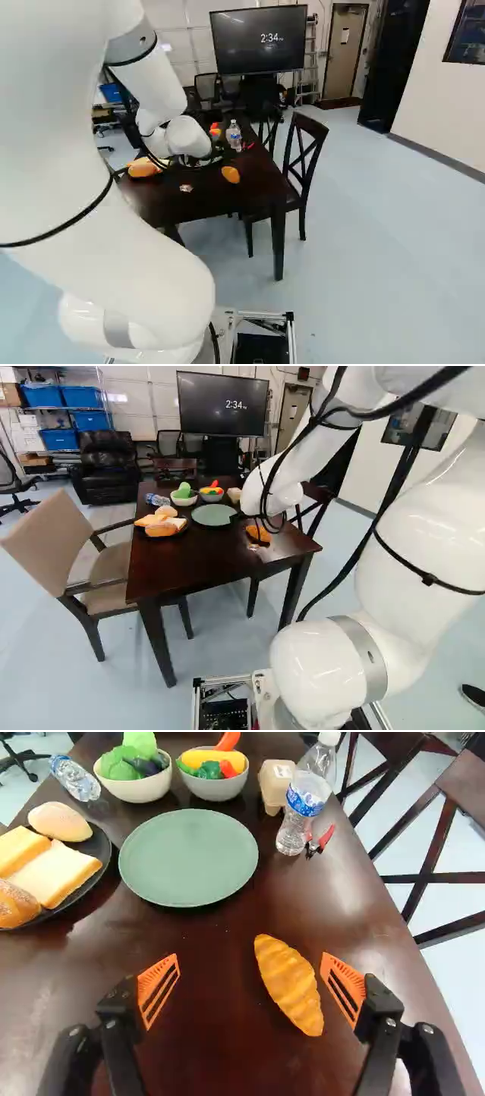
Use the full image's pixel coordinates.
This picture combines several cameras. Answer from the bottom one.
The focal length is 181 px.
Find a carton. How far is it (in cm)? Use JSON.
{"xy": [276, 785], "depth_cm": 39.0}
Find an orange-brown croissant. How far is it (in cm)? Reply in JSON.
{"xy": [289, 986], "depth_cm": 21.7}
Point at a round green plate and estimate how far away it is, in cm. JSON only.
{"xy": [189, 857], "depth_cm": 35.4}
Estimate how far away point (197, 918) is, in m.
0.300
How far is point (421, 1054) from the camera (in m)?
0.092
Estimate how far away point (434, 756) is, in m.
2.750
